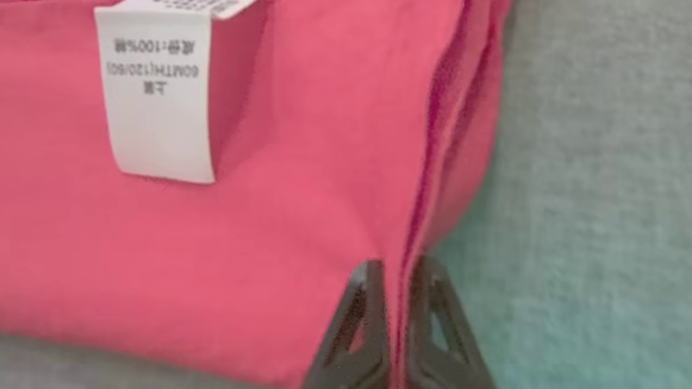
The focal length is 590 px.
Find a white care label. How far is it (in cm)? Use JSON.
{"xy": [176, 32], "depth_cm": 11.5}
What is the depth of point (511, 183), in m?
0.123
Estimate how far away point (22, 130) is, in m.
0.139
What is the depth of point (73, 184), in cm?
12.9
